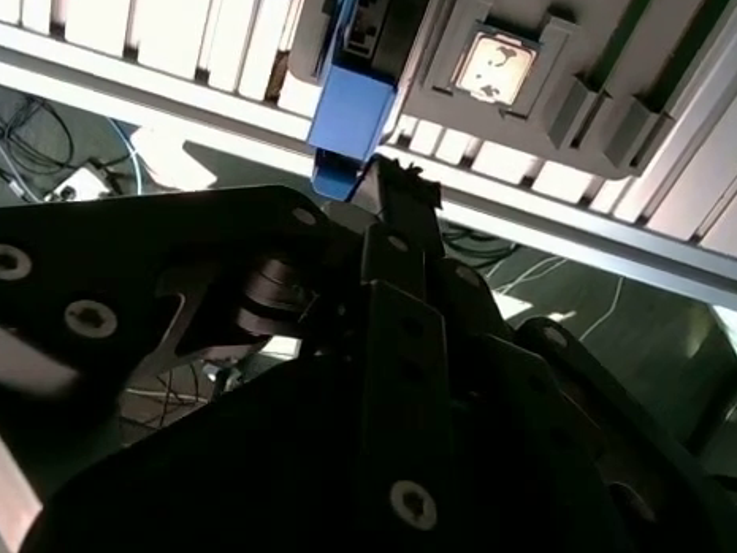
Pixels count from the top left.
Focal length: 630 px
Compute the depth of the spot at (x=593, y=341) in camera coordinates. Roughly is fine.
About 158 cm.
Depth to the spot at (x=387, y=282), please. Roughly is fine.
About 11 cm.
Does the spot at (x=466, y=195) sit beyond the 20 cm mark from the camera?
Yes.
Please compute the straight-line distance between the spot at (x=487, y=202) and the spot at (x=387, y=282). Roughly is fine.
About 29 cm.
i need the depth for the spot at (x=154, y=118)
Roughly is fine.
About 35 cm.
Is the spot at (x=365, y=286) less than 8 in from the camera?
Yes.
